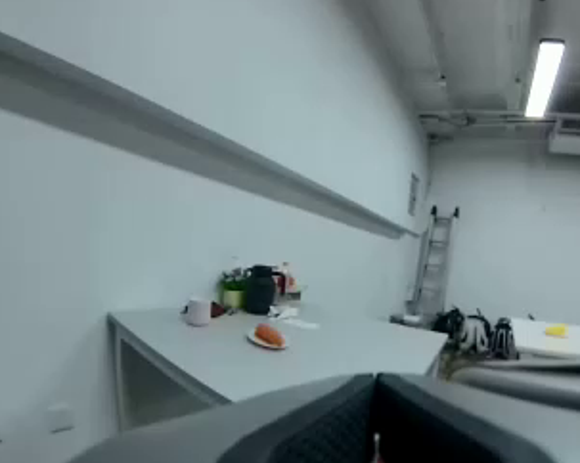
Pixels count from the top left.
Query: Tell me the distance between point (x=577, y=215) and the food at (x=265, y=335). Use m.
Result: Roughly 4.21m
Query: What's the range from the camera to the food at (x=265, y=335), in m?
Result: Roughly 0.94m
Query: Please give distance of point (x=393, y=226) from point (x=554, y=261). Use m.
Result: Roughly 2.31m
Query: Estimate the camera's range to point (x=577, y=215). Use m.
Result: Roughly 2.61m
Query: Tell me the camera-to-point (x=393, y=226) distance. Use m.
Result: Roughly 3.09m
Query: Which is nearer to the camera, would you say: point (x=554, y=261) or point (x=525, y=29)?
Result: Point (x=525, y=29)
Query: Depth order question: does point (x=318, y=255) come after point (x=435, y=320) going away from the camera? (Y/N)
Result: N
